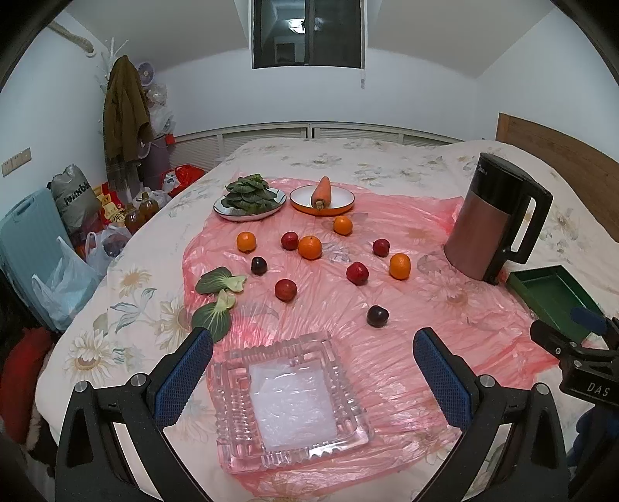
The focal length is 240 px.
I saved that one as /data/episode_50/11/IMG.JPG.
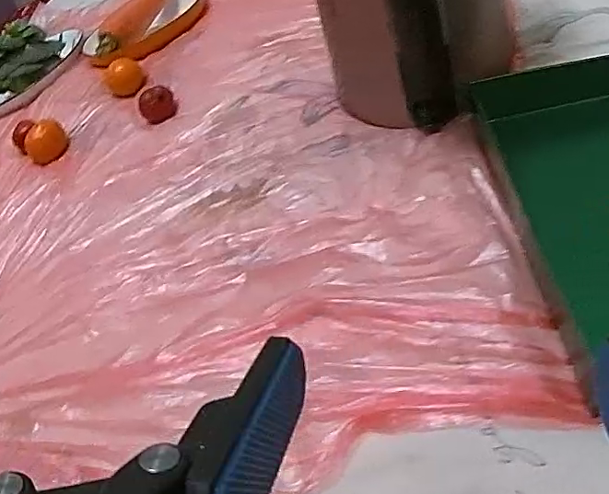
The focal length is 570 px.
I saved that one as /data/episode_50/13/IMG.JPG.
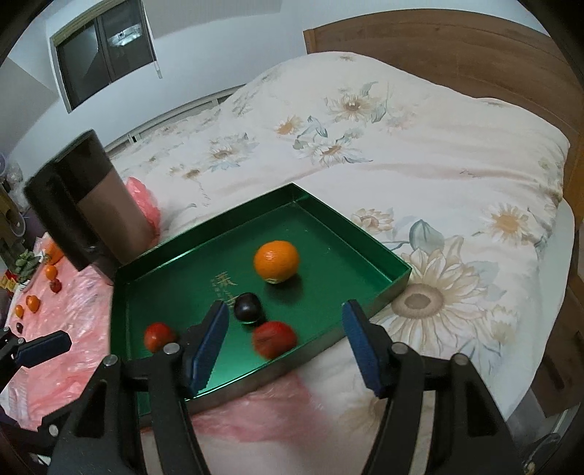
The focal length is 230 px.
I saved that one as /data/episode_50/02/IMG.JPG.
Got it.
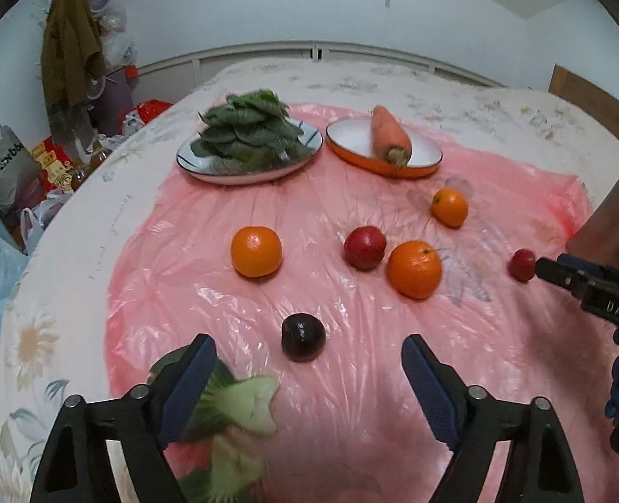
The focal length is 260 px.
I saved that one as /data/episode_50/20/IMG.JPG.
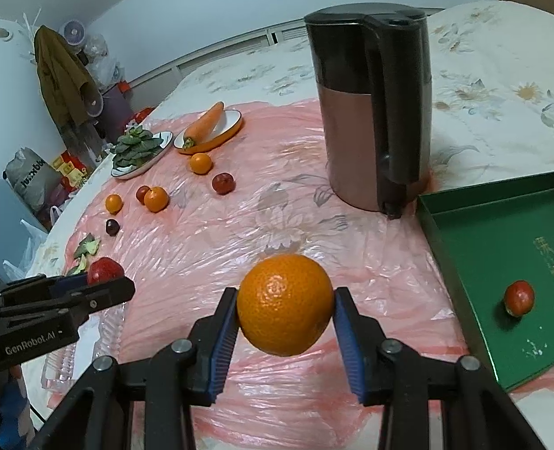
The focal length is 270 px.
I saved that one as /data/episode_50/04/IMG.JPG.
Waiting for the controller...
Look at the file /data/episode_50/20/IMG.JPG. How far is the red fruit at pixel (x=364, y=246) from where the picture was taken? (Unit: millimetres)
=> 190 mm.
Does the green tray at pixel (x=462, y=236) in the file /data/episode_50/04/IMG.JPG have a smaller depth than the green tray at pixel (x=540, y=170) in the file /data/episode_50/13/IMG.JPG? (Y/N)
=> Y.
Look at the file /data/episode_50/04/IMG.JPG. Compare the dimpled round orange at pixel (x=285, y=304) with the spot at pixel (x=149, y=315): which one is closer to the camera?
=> The dimpled round orange at pixel (x=285, y=304).
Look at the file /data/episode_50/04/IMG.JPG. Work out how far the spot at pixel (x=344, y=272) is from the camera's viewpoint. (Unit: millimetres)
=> 262 mm.
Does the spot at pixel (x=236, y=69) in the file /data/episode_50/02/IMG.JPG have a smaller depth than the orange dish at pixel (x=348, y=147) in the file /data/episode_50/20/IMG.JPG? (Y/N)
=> N.
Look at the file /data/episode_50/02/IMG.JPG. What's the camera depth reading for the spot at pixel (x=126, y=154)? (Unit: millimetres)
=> 1008 mm.
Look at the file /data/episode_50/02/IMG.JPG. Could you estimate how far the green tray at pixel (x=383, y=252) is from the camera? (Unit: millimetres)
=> 205 mm.
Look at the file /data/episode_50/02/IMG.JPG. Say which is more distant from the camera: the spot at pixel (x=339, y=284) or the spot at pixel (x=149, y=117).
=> The spot at pixel (x=149, y=117).
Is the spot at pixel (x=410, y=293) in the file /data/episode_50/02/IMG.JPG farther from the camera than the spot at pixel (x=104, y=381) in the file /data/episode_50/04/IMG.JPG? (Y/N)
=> Y.
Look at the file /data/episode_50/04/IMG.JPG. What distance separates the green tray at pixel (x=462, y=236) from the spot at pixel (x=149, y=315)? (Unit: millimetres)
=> 367 mm.
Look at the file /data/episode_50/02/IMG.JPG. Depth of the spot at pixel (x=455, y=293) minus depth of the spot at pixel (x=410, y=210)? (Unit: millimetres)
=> -94 mm.
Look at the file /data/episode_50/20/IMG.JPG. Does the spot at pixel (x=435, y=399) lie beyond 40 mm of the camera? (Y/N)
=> Y.
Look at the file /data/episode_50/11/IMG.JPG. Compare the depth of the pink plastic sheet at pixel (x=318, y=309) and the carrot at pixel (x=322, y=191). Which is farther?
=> The carrot.
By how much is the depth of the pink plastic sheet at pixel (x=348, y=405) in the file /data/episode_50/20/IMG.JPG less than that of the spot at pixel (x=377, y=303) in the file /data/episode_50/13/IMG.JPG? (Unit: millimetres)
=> 126 mm.
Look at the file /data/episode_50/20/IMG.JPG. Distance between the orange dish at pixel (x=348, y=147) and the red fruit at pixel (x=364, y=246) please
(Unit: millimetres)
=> 176 mm.
